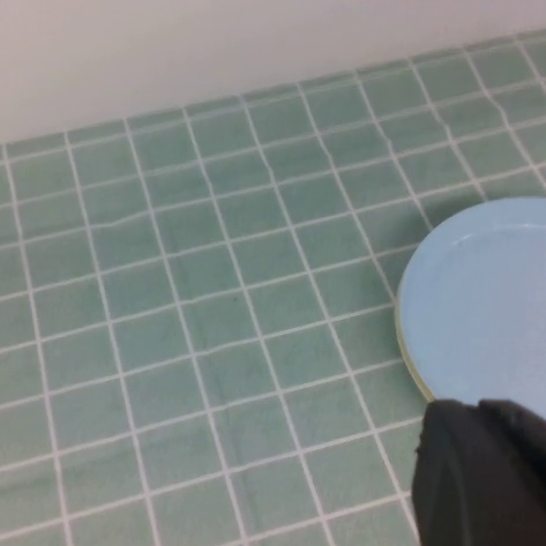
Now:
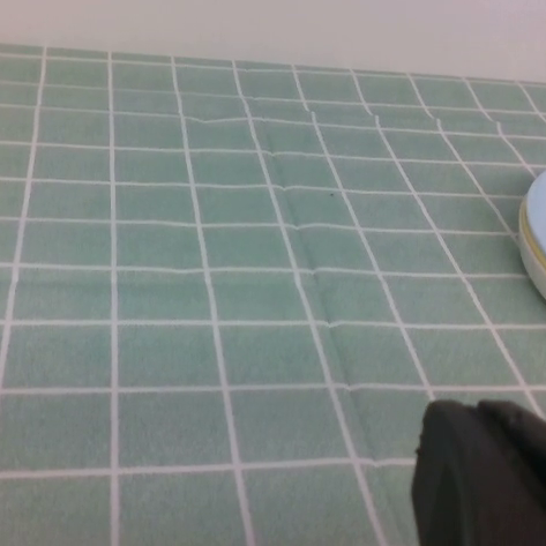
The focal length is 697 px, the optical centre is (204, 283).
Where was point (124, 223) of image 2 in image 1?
[55, 393]
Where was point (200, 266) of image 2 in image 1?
[127, 428]
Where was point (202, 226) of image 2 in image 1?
[124, 376]
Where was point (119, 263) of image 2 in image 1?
[59, 447]
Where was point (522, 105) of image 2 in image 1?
[414, 99]
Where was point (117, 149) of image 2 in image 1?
[35, 292]
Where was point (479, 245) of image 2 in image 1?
[367, 328]
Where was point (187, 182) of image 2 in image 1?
[104, 320]
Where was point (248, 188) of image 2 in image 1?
[159, 312]
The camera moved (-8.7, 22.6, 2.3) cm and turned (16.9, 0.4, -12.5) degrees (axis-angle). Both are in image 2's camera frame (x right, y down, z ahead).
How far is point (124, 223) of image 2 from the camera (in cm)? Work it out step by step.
Match in image 1: (55, 393)
Lens distortion: small
Without the rotation = (55, 393) rotated by (-16.9, -0.4, 12.5) degrees = (-10, 579)
Shift in y = 579 - 223 = 356 px
Pixels from centre = 579 - 283 = 296 px
Depth = (focal length · move down - pixels from centre · move ahead) / shift = (697 · 22.6 - 296 · 2.3) / 356 = (15752.2 - 680.8) / 356 = 15071.4 / 356 = 42.3 cm
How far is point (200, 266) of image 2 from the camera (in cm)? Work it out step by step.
Match in image 1: (127, 428)
Lens distortion: small
Without the rotation = (127, 428) rotated by (-16.9, -0.4, 12.5) degrees = (56, 638)
Shift in y = 638 - 266 = 372 px
Pixels from centre = 638 - 283 = 355 px
Depth = (focal length · move down - pixels from centre · move ahead) / shift = (697 · 22.6 - 355 · 2.3) / 372 = (15752.2 - 816.5) / 372 = 14935.7 / 372 = 40.1 cm
